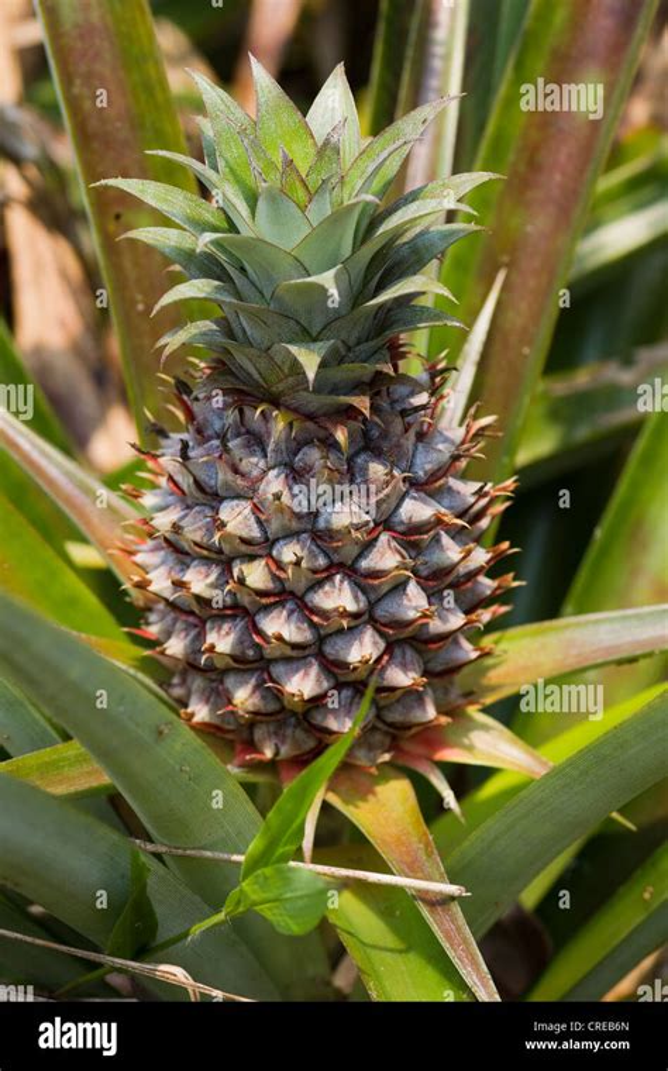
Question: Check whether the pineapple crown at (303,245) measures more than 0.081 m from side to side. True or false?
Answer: True

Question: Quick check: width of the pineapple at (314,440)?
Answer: 0.12 m

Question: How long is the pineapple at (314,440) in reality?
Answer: 0.25 m

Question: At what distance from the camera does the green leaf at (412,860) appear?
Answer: 0.62 m

